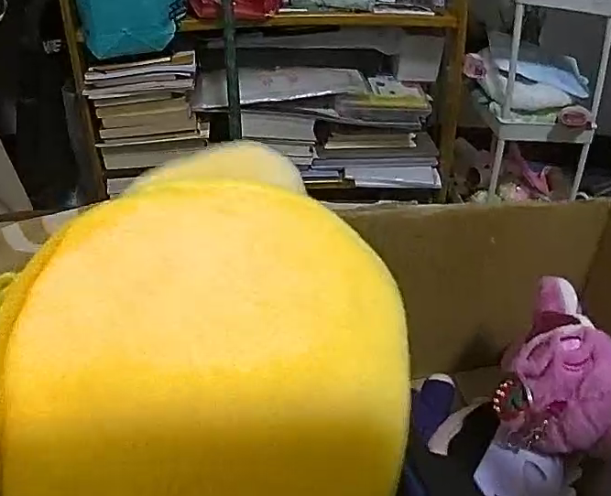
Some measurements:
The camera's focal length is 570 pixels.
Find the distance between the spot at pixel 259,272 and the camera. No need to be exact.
9cm, roughly.
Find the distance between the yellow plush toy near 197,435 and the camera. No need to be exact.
8cm, roughly.
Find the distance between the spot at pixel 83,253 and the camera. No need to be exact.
9cm, roughly.
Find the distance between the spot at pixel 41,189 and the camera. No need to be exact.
99cm, roughly.
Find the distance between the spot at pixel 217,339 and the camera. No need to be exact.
8cm, roughly.
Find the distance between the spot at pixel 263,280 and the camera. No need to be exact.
9cm, roughly.
